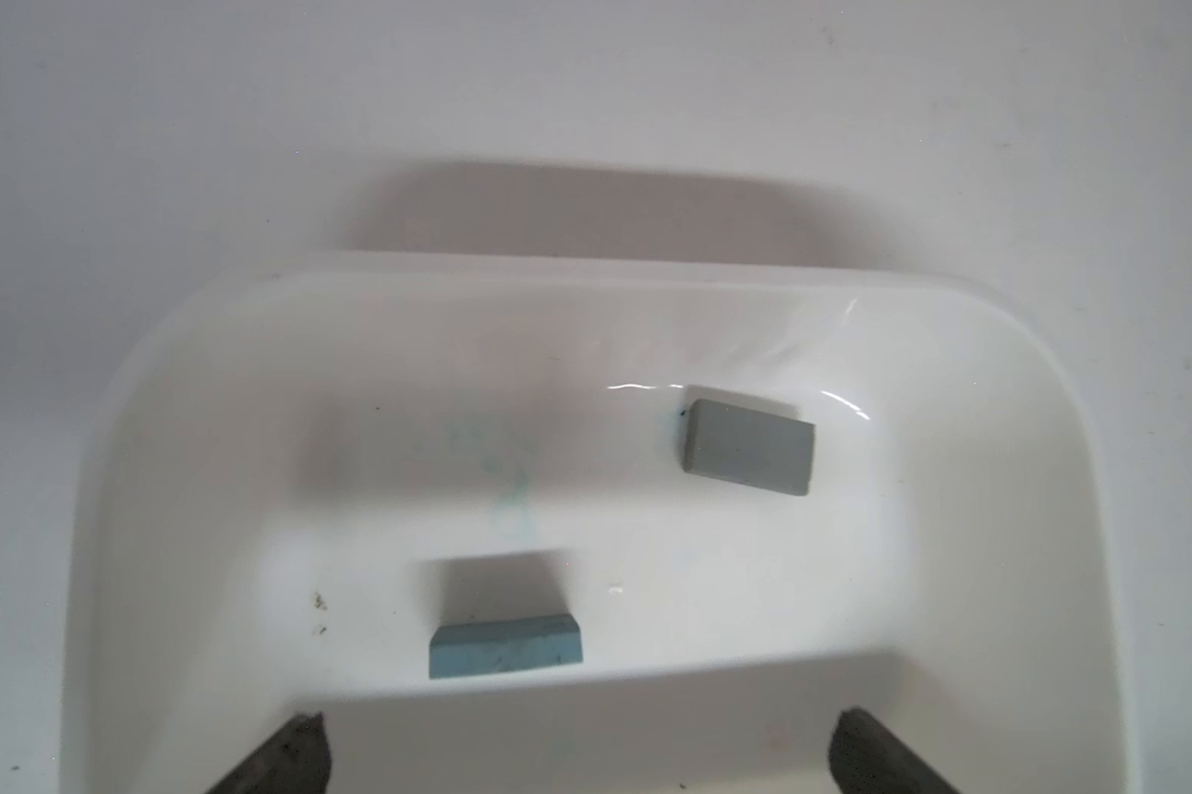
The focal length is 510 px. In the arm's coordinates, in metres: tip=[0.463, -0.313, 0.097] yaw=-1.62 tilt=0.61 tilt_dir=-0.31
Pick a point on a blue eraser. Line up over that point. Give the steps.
Blue eraser: at (507, 646)
Going straight down, the gripper lands at: (540, 656)
Gap right in the image: about -0.009 m
Gap up in the image: about 0.003 m
Image right, in the arm's axes = (cos(yaw), sin(yaw)) = (cos(-1.62), sin(-1.62)) = (-0.049, -0.999)
Image up, in the arm's axes = (-sin(yaw), cos(yaw)) = (0.999, -0.049)
Move = gap right * image right + gap up * image up = -0.009 * (-0.049, -0.999) + 0.003 * (0.999, -0.049) = (0.003, 0.009) m
Goal = tip + move = (0.463, -0.313) + (0.003, 0.009) = (0.466, -0.304) m
Distance to move = sqrt(0.003^2 + 0.009^2) = 0.009 m
Lined up to begin with (within 0.02 m)? 0.009 < 0.02, so yes
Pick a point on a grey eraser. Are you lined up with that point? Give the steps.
Grey eraser: at (745, 447)
Going straight down, the gripper lands at: (540, 656)
Gap right in the image: about 0.073 m
Gap up in the image: about 0.060 m
Image right, in the arm's axes = (cos(yaw), sin(yaw)) = (cos(-1.62), sin(-1.62)) = (-0.049, -0.999)
Image up, in the arm's axes = (-sin(yaw), cos(yaw)) = (0.999, -0.049)
Move = gap right * image right + gap up * image up = 0.073 * (-0.049, -0.999) + 0.060 * (0.999, -0.049) = (0.056, -0.076) m
Goal = tip + move = (0.463, -0.313) + (0.056, -0.076) = (0.519, -0.389) m
Distance to move = sqrt(0.056^2 + (-0.076)^2) = 0.094 m
Lined up (within 0.02 m)? 0.094 >= 0.02, so no
